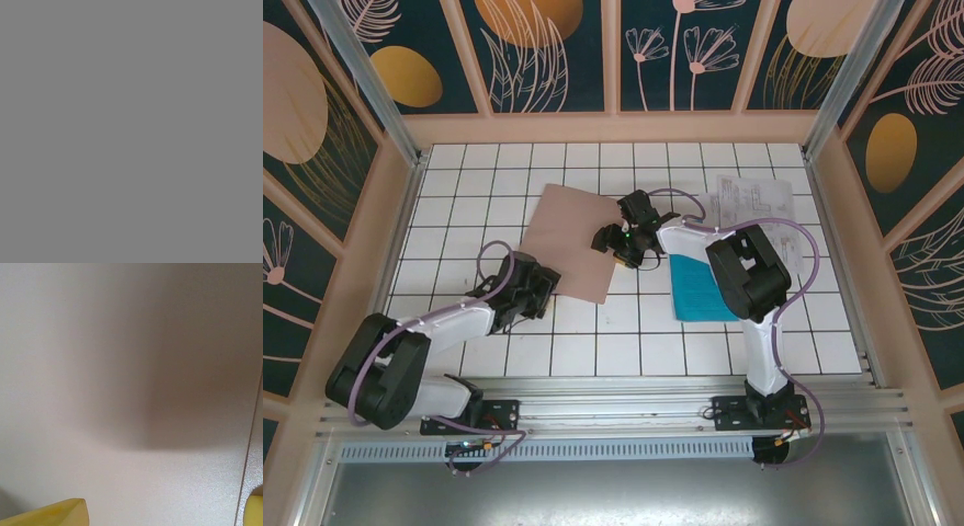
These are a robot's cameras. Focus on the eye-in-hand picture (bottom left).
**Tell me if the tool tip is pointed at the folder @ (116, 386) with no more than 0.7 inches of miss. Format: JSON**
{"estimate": false}

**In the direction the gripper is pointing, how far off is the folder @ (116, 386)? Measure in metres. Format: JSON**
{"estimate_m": 0.038}

